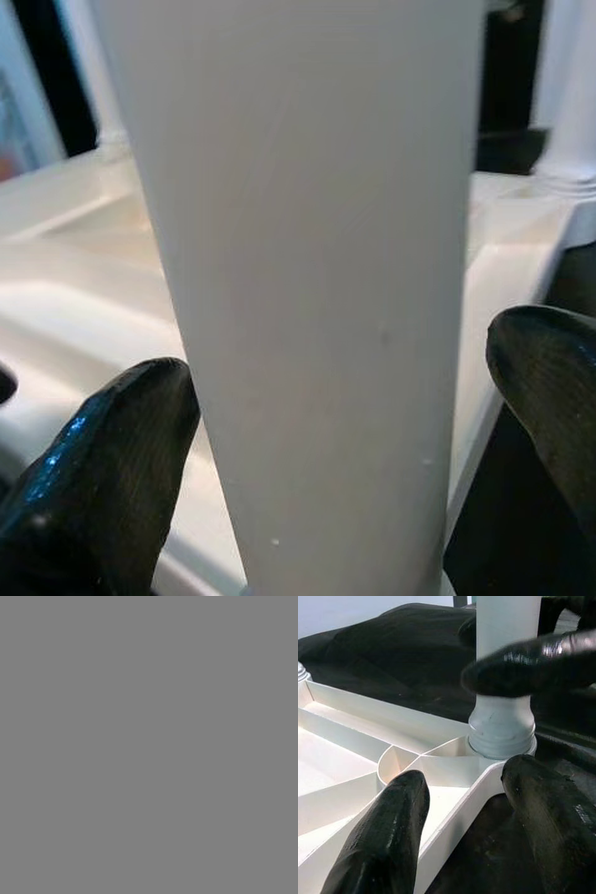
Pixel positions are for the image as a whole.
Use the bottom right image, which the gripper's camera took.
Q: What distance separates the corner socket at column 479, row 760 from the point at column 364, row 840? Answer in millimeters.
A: 127 mm
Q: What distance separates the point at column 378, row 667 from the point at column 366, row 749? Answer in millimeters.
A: 200 mm
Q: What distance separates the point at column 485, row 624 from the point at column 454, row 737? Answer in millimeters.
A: 95 mm
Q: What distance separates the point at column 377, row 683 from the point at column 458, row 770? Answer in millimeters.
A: 229 mm
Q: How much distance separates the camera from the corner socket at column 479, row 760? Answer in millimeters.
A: 179 mm
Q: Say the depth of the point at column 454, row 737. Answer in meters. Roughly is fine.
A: 0.21 m
